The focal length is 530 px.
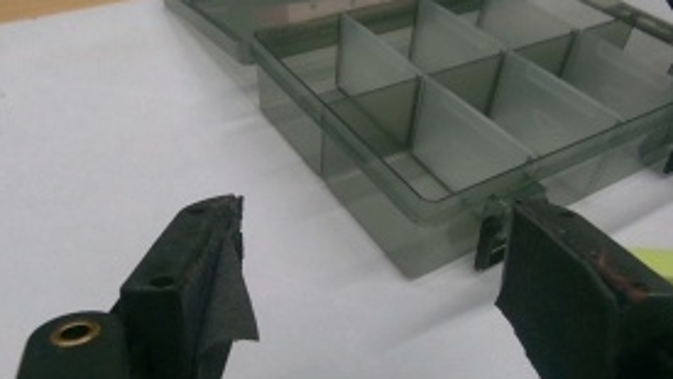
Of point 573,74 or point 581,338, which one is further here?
point 573,74

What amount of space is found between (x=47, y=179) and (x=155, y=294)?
1.039ft

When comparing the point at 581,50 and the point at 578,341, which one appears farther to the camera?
the point at 581,50

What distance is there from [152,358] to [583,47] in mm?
406

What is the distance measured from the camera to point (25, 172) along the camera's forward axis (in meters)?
0.344

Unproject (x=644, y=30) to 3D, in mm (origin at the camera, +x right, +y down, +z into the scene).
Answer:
(228, -117, 403)

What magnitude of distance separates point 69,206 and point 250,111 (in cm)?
15.4

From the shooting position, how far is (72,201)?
32.6cm

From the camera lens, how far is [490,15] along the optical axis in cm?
45.9

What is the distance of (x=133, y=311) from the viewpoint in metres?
0.071

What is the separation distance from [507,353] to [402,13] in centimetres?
28.4

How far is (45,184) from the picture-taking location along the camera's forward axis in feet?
1.103

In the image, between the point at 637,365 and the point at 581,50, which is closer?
the point at 637,365

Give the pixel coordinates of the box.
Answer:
(358, 182)

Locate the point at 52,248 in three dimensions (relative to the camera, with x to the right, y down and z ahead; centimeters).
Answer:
(-16.2, 3.4, 29.6)

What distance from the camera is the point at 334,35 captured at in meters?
0.418

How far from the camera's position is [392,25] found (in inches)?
17.22

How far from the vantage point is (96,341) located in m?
0.066
